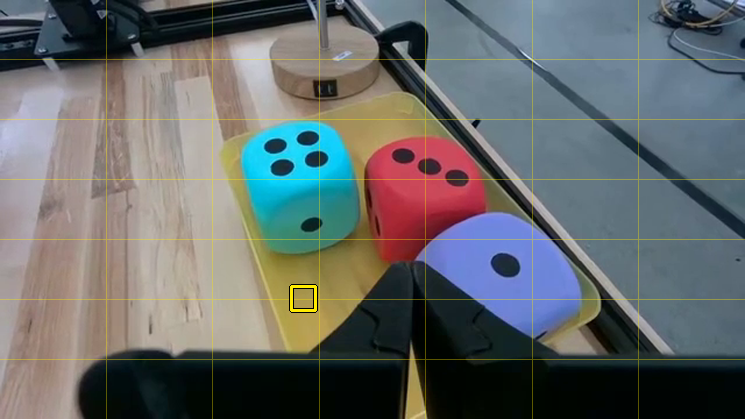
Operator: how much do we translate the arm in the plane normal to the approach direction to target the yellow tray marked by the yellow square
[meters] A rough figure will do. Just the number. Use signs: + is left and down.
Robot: +0.07, +0.11
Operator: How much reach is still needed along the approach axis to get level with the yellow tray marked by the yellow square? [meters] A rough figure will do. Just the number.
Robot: 0.16
